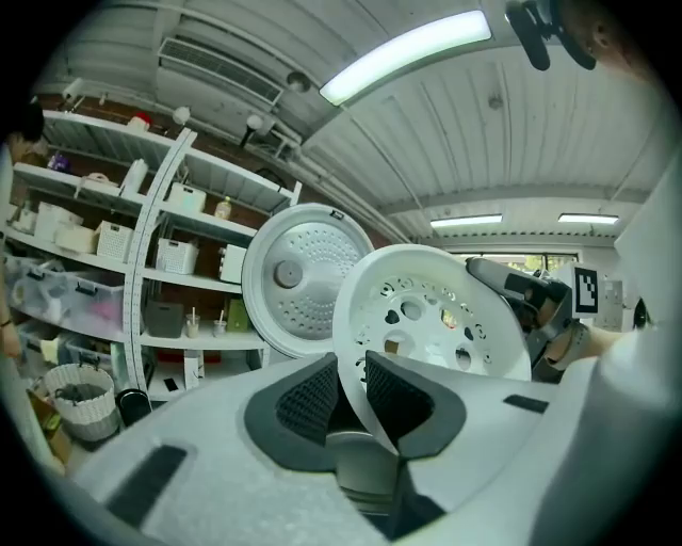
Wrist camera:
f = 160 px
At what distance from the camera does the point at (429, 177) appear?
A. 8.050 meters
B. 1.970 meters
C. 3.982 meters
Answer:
B. 1.970 meters
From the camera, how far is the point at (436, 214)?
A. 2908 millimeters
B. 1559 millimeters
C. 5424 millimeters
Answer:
A. 2908 millimeters
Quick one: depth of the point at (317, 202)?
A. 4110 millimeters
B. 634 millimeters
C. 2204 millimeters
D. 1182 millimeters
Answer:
C. 2204 millimeters
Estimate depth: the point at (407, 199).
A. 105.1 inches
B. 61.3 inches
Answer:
A. 105.1 inches
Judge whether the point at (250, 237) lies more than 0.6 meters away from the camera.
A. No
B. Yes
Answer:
B. Yes
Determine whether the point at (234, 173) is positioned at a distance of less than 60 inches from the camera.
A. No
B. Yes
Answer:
B. Yes
